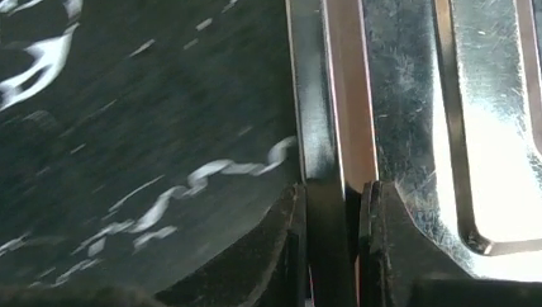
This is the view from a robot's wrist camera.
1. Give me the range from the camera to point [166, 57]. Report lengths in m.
0.165 m
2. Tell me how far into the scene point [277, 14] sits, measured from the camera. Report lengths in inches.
6.2 in
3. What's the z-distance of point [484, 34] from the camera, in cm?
14.7 cm
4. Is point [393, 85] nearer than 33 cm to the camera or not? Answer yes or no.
yes
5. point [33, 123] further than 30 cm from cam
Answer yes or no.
no
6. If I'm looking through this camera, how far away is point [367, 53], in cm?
15.2 cm
